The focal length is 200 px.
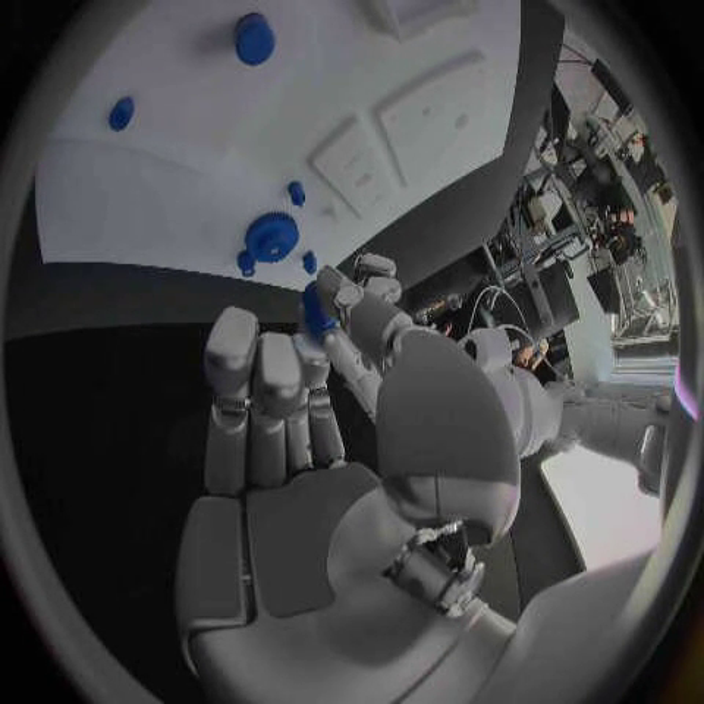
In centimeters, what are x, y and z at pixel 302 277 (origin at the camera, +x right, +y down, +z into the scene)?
(-7.4, -9.9, 32.4)

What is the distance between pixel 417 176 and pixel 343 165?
0.108 meters

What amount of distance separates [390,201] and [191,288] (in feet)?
0.923

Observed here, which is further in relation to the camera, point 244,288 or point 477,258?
point 477,258

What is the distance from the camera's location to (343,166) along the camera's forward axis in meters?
0.154

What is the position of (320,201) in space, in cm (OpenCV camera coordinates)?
(-2.8, -13.1, 19.3)

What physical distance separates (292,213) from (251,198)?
0.166 ft

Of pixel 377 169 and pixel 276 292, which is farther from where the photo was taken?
pixel 276 292

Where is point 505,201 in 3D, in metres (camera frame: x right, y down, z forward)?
(0.358, -0.270, 0.310)

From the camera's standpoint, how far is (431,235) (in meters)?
0.371

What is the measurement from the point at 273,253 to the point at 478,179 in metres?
0.329

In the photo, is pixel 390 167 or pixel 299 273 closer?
pixel 390 167

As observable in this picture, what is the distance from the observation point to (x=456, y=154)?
0.176 meters

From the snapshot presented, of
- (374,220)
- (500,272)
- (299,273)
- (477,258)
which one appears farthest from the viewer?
(477,258)

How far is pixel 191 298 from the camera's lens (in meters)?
0.227

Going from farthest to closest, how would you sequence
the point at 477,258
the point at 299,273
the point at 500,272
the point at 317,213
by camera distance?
the point at 477,258 → the point at 500,272 → the point at 299,273 → the point at 317,213

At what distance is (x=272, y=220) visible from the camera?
0.174 metres

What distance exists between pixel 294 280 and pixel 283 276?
2.7cm

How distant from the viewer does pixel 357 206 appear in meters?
0.212

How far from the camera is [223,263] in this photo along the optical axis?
20.2 cm

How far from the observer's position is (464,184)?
0.236 meters

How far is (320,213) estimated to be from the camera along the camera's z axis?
0.209m

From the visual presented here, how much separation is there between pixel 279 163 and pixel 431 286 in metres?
1.489
